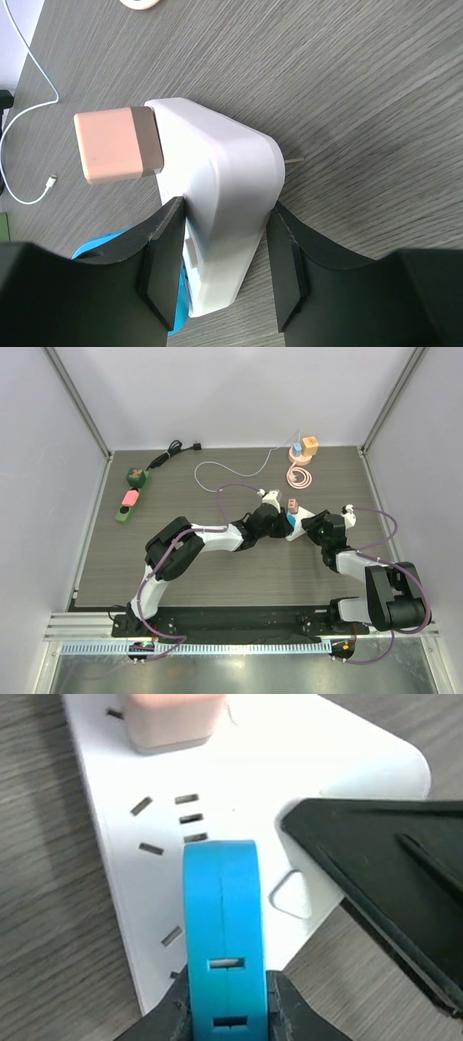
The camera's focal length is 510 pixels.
The blue plug near [222, 904] further away than the spot at pixel [387, 701]? True or false?
false
How far is the blue plug near [222, 904] away from the spot at pixel [387, 701]?
about 0.233 m
What distance is the spot at pixel [218, 988] from the camera at?
about 0.112 m
